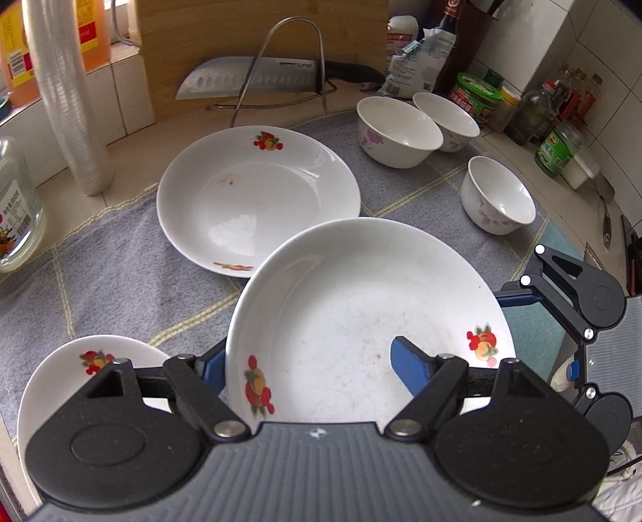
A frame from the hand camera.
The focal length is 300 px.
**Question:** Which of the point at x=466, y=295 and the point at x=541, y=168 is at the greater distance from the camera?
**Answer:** The point at x=541, y=168.

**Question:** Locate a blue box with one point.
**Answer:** Not found.

